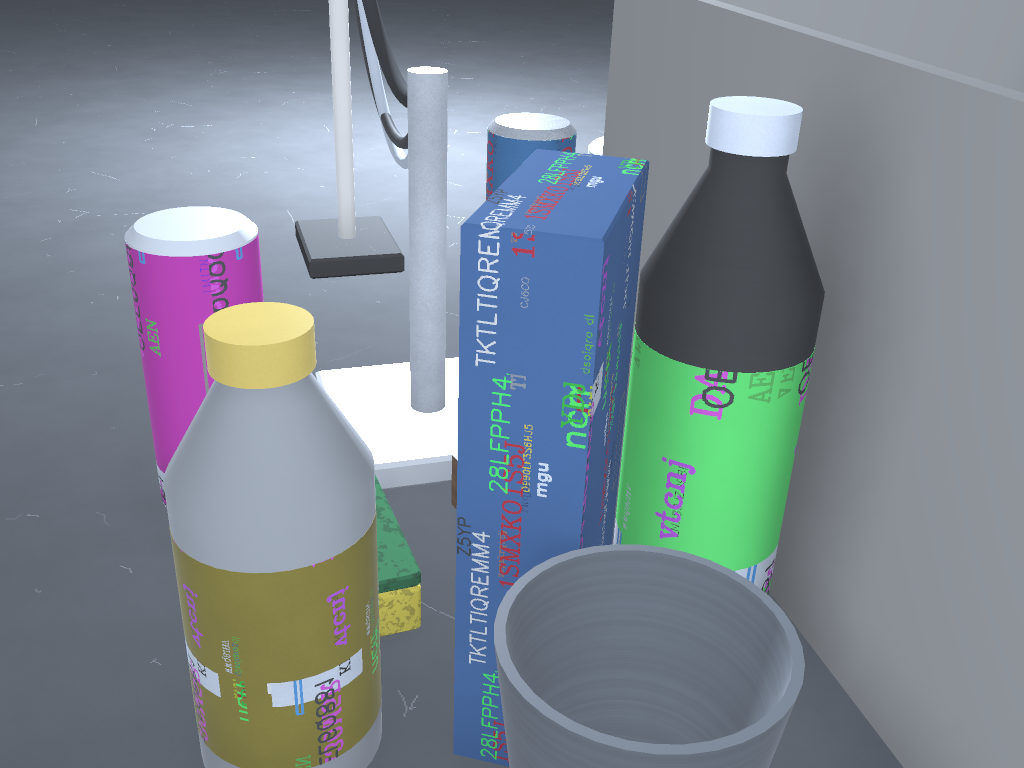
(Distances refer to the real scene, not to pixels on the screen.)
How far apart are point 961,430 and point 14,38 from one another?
5.364ft

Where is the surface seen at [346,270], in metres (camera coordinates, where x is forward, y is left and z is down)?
(0.737, 0.119, -0.081)

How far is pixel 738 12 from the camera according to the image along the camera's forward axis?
1.376 feet

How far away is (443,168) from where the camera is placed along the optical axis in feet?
1.571

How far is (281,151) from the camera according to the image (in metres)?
1.040

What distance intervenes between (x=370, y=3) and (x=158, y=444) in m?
0.282

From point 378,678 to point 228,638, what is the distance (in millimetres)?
61

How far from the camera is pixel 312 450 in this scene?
28.7cm

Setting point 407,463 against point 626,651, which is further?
point 407,463

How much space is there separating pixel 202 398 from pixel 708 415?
0.697 ft

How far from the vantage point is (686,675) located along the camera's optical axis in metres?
0.305

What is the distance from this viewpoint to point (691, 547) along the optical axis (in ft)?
1.247

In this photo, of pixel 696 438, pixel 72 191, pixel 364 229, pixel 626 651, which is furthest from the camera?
pixel 72 191

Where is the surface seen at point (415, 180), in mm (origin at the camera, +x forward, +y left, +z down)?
(479, 45, -95)

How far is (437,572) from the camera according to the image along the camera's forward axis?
1.442 feet

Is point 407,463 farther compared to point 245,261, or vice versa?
point 407,463

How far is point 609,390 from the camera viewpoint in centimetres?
31.4
